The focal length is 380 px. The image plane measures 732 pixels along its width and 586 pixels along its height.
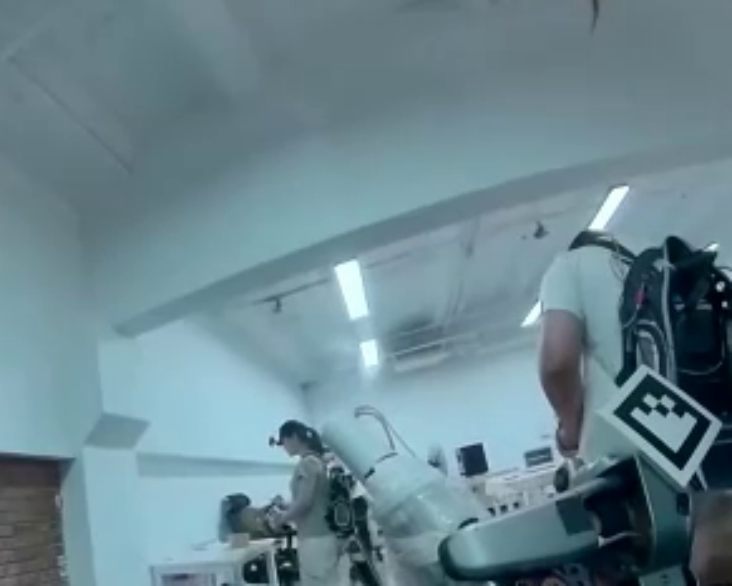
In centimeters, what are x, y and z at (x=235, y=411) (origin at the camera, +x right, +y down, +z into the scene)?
(-129.6, 119.3, 360.2)

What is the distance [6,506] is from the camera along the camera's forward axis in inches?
37.56

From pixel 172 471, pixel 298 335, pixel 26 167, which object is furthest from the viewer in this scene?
pixel 298 335

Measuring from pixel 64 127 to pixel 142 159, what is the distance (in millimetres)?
572

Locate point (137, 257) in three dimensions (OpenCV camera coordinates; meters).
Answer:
(-1.264, -0.260, 1.938)

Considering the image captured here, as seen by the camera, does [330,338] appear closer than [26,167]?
No

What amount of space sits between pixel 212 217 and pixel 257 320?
2.542 meters

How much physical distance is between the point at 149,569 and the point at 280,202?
88.92 inches

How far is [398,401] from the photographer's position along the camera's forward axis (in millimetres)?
6279

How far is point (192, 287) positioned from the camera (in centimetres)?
180.8

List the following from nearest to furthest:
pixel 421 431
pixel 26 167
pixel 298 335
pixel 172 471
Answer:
1. pixel 26 167
2. pixel 172 471
3. pixel 298 335
4. pixel 421 431

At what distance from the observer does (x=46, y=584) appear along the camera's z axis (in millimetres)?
956

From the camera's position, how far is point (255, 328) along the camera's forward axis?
14.613 feet

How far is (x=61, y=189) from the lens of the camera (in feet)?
6.560

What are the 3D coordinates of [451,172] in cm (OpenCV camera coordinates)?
(40.4, -55.7, 188.5)

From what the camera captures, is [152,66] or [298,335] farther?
[298,335]

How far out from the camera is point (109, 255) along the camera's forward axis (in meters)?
1.976

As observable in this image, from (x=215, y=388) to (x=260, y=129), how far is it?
2357 mm

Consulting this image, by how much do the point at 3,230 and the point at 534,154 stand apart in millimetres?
2625

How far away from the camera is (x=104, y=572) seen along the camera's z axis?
1172 mm

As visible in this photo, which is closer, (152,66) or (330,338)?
(152,66)

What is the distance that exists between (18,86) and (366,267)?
11.823ft

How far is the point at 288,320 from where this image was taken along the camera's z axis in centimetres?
455.5
